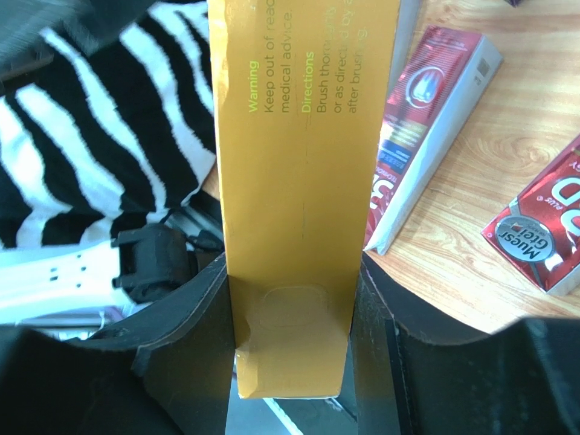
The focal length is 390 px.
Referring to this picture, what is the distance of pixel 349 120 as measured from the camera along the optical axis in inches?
3.64

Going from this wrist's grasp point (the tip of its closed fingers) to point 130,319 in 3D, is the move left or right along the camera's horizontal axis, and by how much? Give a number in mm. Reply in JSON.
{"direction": "left", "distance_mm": 36}

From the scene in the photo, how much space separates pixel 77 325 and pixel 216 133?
42.1 cm

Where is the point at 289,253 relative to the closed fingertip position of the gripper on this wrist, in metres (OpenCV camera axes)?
(-0.001, -0.006, -0.037)

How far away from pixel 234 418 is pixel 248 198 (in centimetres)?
44.7

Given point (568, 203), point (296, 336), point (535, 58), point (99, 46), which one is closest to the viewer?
point (296, 336)

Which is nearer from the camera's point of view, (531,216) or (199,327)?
(199,327)

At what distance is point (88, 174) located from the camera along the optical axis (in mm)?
511

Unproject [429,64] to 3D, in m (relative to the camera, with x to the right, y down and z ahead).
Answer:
(0.115, -0.126, 0.319)

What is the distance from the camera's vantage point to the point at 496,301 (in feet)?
0.943

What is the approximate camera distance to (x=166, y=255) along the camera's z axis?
1.403 feet

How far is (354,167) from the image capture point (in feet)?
0.325

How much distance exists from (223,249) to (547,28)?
0.428m

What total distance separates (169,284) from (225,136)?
35.9 centimetres

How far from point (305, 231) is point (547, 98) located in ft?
0.896

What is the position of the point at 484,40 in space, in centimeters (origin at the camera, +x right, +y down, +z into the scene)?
(14.6, -13.3, 28.9)

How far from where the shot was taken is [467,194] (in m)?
0.317

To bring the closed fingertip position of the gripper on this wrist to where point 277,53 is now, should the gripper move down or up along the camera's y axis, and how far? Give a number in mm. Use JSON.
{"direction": "up", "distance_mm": 52}

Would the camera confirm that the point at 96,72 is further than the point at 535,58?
Yes

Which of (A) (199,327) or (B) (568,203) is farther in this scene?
(B) (568,203)

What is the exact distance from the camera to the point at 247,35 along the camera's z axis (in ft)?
0.270

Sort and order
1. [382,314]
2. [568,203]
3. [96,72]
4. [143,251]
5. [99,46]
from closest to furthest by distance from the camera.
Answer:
[382,314]
[99,46]
[568,203]
[143,251]
[96,72]

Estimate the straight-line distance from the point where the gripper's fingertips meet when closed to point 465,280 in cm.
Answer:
21.2

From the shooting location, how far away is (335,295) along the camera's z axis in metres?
0.122

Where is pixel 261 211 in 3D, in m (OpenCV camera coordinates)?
(-0.007, -0.002, 0.105)

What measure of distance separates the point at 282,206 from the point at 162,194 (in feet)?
1.688

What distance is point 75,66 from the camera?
0.460 meters
